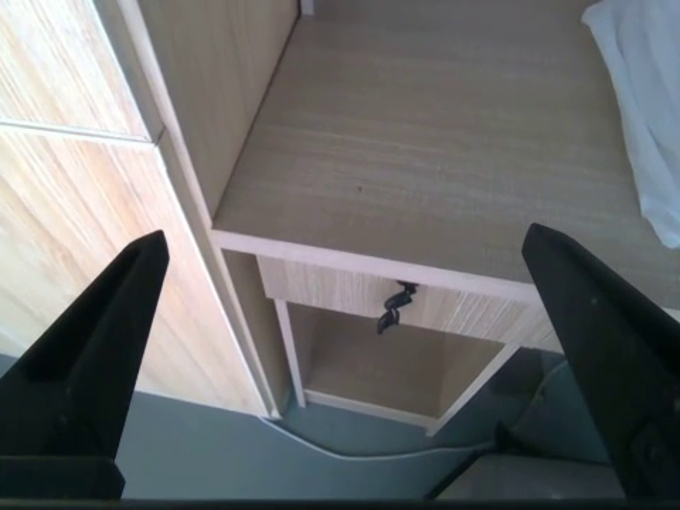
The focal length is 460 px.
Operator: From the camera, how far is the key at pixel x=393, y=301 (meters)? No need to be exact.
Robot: 0.42m
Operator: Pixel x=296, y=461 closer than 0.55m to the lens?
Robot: no
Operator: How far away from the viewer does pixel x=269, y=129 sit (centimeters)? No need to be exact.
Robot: 44cm
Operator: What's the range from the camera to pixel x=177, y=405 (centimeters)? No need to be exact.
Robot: 100cm
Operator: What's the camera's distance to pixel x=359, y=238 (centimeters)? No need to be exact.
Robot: 38cm
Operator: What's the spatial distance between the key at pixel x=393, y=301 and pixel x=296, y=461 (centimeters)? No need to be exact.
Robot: 68cm
